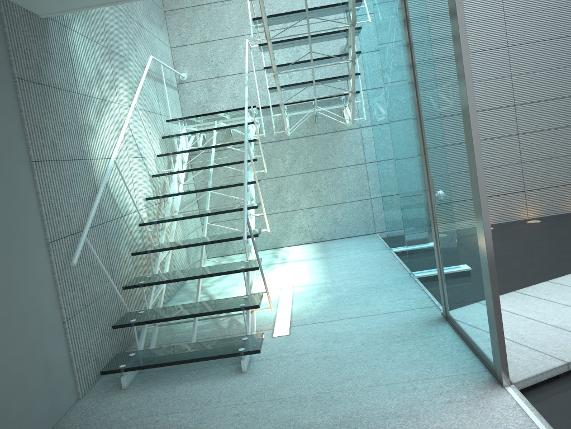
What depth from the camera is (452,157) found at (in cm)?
220

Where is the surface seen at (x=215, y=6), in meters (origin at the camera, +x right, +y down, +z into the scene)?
(-0.78, -2.30, 5.41)

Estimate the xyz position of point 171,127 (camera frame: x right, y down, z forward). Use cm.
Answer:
(-117, -89, 503)

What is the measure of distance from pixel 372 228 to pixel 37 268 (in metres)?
3.96

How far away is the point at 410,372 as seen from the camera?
7.42ft

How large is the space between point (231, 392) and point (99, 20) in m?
2.73

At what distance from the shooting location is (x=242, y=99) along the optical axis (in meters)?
5.53

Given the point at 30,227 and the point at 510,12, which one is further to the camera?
the point at 510,12

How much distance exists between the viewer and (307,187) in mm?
5623

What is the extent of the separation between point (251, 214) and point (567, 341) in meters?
2.09

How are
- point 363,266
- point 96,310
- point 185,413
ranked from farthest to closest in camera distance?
point 363,266 → point 96,310 → point 185,413

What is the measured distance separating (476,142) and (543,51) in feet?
13.5

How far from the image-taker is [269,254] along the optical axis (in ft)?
17.8

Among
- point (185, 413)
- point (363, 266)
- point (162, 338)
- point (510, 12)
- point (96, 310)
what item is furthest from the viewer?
point (510, 12)

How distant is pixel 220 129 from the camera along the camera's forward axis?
14.0ft

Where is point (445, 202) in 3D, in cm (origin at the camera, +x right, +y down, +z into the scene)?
(79, -6, 245)

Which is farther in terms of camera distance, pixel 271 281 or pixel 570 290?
pixel 271 281

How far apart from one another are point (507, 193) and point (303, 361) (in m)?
3.79

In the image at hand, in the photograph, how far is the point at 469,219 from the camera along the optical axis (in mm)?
2109

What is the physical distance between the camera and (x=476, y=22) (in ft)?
16.9

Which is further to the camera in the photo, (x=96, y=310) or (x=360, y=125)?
(x=360, y=125)

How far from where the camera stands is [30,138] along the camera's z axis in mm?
2404

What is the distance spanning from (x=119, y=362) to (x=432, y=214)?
186 centimetres
